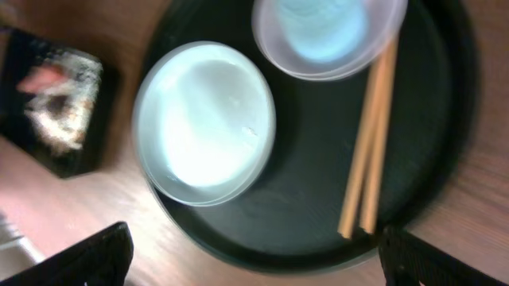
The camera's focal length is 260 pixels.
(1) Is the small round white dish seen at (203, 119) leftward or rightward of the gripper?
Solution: Left!
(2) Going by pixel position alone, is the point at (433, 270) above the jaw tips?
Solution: No.
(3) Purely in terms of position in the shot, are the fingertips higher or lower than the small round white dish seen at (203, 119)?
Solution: In the shot, the fingertips appear lower than the small round white dish seen at (203, 119).
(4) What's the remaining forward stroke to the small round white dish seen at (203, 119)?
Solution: Close to 23.5 cm.
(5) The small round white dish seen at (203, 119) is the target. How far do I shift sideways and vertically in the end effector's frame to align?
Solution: Move the gripper 6.2 cm to the left and 3.8 cm down.
